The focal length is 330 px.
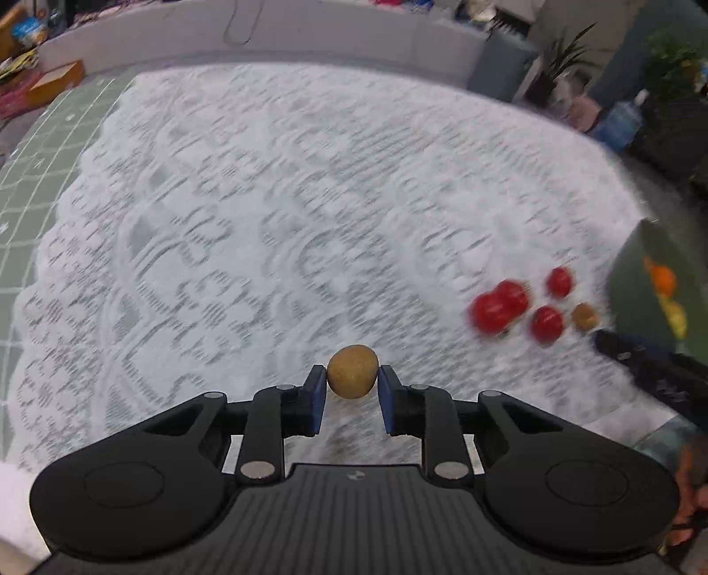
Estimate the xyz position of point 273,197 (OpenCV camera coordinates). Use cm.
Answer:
(-7.0, -8.4, 26.6)

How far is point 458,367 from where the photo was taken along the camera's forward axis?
22.8 centimetres

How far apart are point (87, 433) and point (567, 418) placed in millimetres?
365

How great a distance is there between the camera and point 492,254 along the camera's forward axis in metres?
0.29

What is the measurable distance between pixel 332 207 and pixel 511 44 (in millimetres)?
1546

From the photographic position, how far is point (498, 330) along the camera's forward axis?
0.762 ft

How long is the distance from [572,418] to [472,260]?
169 millimetres

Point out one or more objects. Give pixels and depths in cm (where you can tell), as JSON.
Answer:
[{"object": "lace cloth", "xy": [265, 220]}, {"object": "small brown fruit", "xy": [352, 370], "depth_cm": 14.5}]

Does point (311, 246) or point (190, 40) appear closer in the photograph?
point (311, 246)

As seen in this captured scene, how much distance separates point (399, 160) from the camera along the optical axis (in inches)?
12.79

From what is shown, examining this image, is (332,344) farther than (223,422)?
Yes

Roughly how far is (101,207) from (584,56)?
2.56m

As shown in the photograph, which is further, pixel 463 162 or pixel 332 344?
pixel 463 162

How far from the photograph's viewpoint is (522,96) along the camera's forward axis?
1.56 m

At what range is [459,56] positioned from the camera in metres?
1.33

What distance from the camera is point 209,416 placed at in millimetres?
81

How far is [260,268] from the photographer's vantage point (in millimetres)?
233

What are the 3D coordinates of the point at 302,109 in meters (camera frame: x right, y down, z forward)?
(-0.062, -0.217, 0.340)
